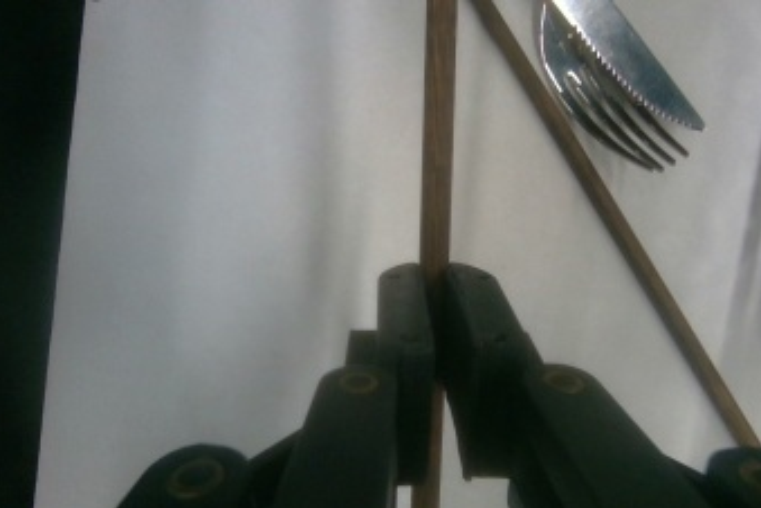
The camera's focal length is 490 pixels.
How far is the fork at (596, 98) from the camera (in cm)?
17.0
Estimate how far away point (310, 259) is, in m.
0.145
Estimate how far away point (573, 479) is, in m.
0.053
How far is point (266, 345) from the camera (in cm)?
14.5
